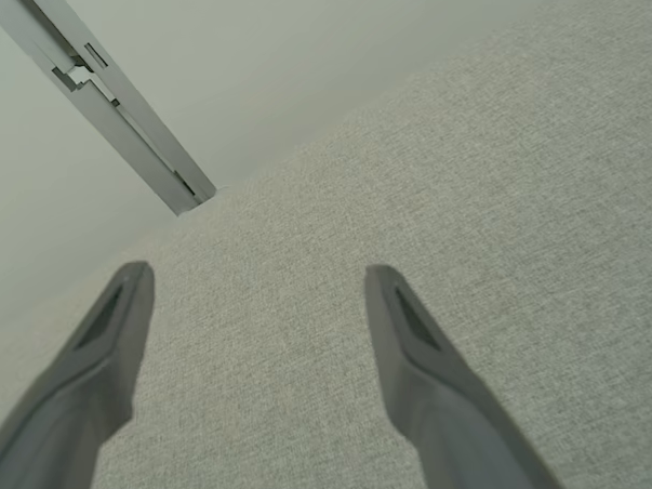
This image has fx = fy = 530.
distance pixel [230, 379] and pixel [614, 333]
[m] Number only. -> 0.164
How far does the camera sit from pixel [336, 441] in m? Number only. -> 0.217
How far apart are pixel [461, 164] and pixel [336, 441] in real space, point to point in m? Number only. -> 0.161
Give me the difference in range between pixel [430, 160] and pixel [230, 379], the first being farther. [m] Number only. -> 0.049
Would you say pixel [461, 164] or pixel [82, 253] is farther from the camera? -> pixel [82, 253]
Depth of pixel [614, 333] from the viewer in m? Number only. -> 0.199
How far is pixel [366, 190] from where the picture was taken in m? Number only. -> 0.326
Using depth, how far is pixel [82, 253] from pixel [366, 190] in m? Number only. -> 0.618
